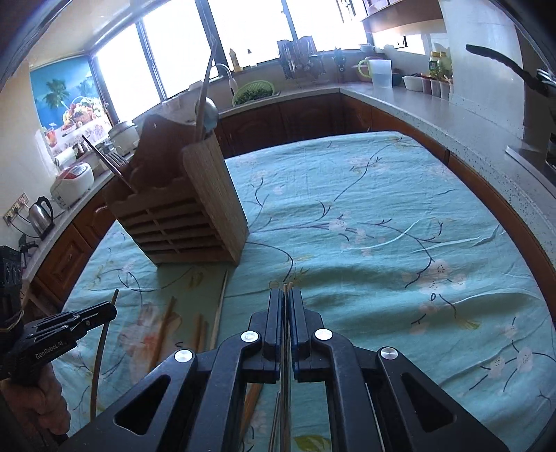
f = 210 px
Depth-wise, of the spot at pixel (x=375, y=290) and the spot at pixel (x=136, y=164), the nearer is the spot at pixel (x=375, y=290).
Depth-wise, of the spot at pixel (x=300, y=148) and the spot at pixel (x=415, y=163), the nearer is the spot at pixel (x=415, y=163).
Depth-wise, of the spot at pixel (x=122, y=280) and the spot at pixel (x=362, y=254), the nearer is the spot at pixel (x=362, y=254).
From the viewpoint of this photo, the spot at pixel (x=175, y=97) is 1.36 m away.
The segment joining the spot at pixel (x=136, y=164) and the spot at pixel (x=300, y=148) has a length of 0.33 m.
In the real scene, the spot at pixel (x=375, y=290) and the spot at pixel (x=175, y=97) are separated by 1.98 m, point to point.
